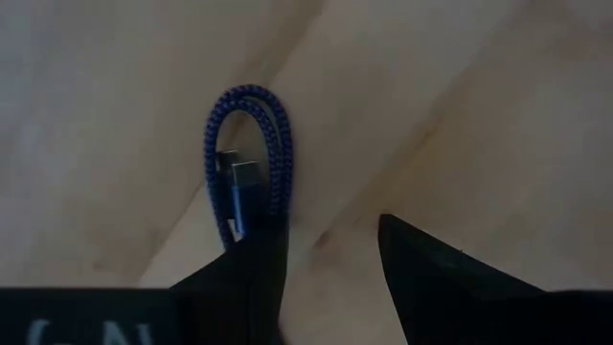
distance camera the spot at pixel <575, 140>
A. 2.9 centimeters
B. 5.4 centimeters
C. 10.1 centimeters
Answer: C
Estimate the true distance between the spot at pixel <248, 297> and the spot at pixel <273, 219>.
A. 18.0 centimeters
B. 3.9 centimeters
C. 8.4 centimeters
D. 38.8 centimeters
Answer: B
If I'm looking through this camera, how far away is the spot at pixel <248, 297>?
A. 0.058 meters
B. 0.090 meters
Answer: A
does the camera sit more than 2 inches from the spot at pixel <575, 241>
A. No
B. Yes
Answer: B
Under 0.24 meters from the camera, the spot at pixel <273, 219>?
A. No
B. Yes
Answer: B
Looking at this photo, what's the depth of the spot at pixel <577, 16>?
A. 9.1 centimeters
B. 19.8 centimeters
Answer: A
